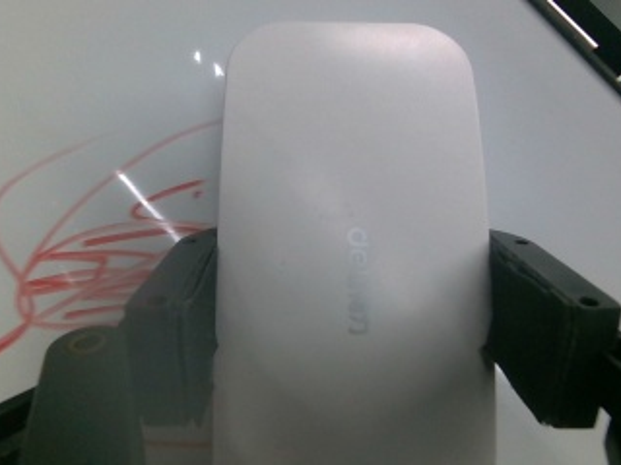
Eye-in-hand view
Tell me the depth offset from the point at [517, 340] to the point at [125, 103]. Reply in plain English. The point at [125, 103] is farther from the camera than the point at [517, 340] by 47mm.
Can you estimate how far the point at [307, 411] is from the point at [57, 221]? Reply in plain English. Going straight from the point at [57, 221] to the point at [307, 411] covers 91mm.
Camera distance of the point at [200, 167]? Reply in plain English. The camera sees the point at [200, 167] at a depth of 125mm.
quick q: the point at [57, 221] under 250mm from the cam? yes
distance camera the point at [610, 97]
Reply in plain English. The point at [610, 97] sits 131mm from the camera.
What's the distance to the point at [554, 285] from the camera position? Reply in plain English. In this image, the depth of the point at [554, 285] is roughly 73mm.
What depth does the camera see the point at [307, 411] at? Reply in plain English. The z-distance from the camera to the point at [307, 411] is 84mm.
